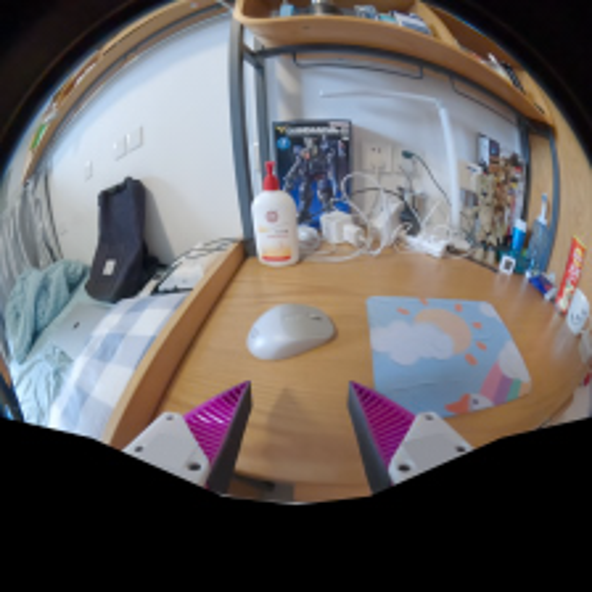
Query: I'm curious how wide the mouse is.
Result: The mouse: about 6.4 centimetres.
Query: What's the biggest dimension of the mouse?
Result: around 10.3 centimetres
